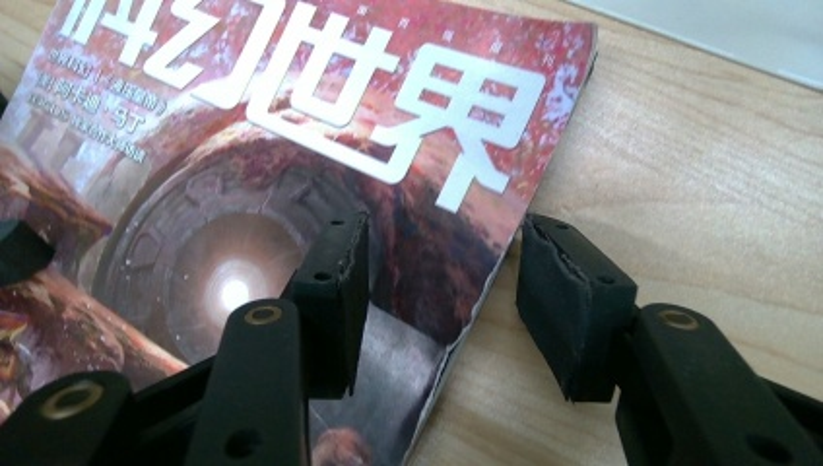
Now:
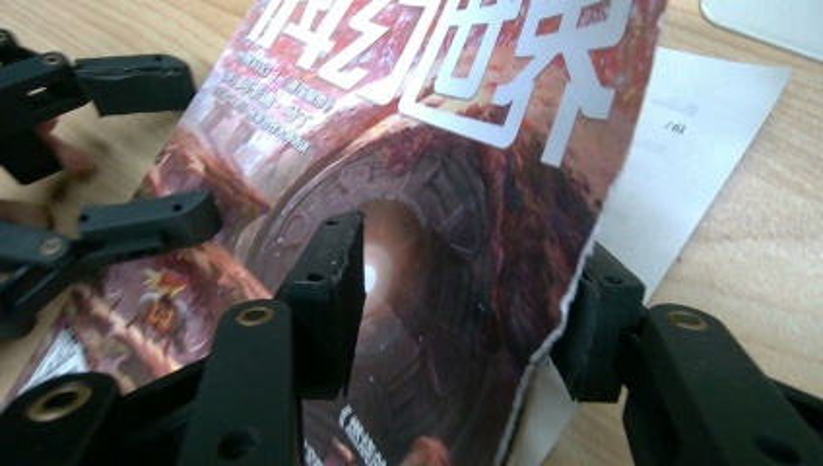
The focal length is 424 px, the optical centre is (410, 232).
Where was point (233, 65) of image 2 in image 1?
[47, 66]
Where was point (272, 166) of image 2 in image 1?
[107, 180]
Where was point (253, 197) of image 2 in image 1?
[90, 217]
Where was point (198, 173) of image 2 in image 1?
[23, 196]
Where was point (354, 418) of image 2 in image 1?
hidden
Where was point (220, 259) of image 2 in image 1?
[61, 290]
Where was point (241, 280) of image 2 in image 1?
[89, 311]
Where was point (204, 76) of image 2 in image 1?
[16, 81]
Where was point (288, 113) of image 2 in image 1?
[116, 118]
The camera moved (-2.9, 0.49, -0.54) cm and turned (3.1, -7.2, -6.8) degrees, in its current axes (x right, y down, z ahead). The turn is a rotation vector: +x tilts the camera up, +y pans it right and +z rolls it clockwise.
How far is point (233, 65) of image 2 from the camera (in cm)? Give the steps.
Same point in image 1: (47, 66)
Lens distortion: small
Without the rotation = (47, 66) rotated by (-3.1, 7.2, 6.8) degrees = (154, 71)
Disparity in x = 154 - 233 = -79 px
Pixels from centre = 154 - 410 = -256 px
Depth = (focal length · move right - pixels from centre · move ahead) / disparity = (424 · (-2.9) - (-256) · (-0.54)) / (-79) = (-1229.6 - 138.24) / (-79) = -1367.84 / (-79) = 17.3 cm
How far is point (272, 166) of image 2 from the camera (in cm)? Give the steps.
Same point in image 1: (107, 180)
Lens distortion: small
Without the rotation = (107, 180) rotated by (-3.1, 7.2, 6.8) degrees = (189, 177)
Disparity in x = 189 - 272 = -83 px
Pixels from centre = 189 - 410 = -221 px
Depth = (focal length · move right - pixels from centre · move ahead) / disparity = (424 · (-2.9) - (-221) · (-0.54)) / (-83) = (-1229.6 - 119.34) / (-83) = -1348.94 / (-83) = 16.3 cm
